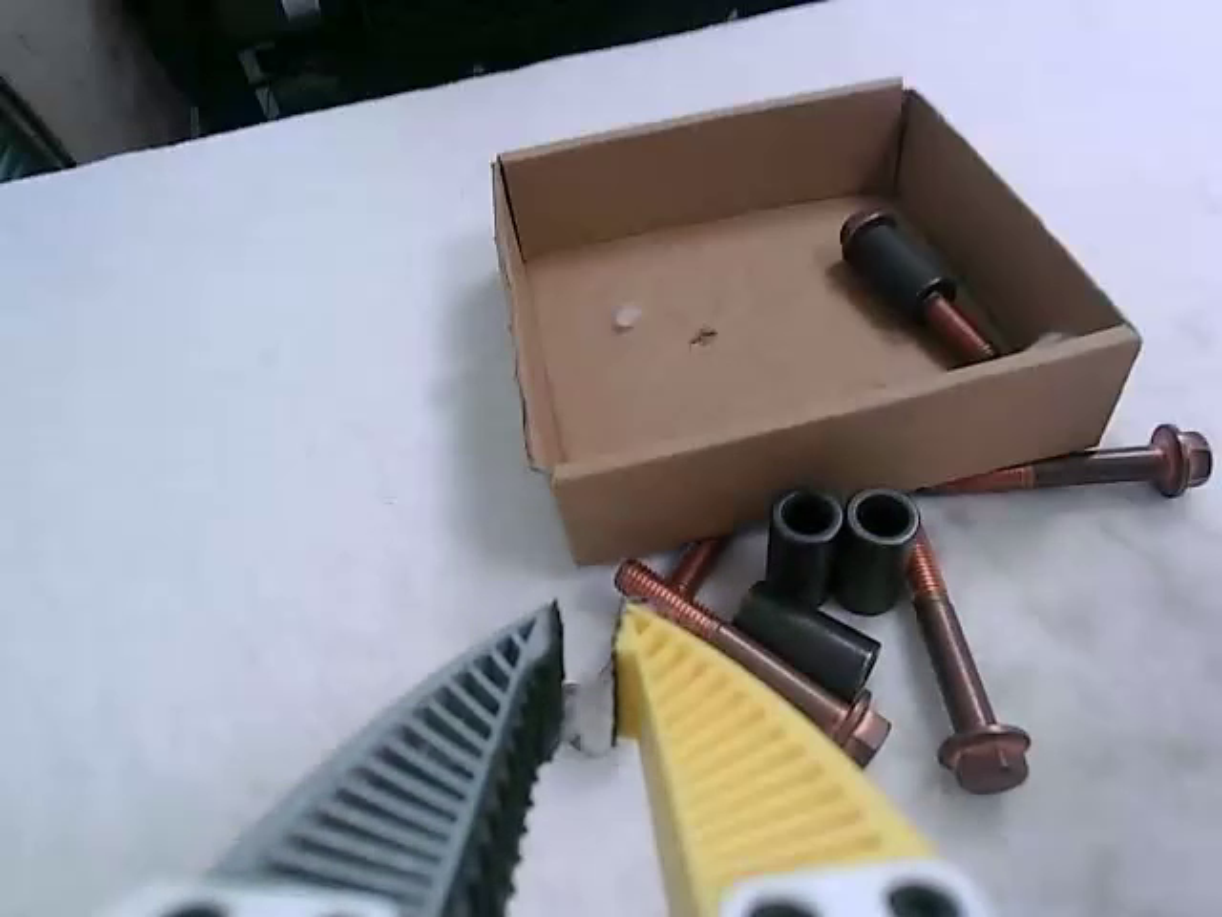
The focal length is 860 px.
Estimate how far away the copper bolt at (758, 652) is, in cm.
23.8
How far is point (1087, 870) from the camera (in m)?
0.205
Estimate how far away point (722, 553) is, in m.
0.275
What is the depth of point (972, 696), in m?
0.226
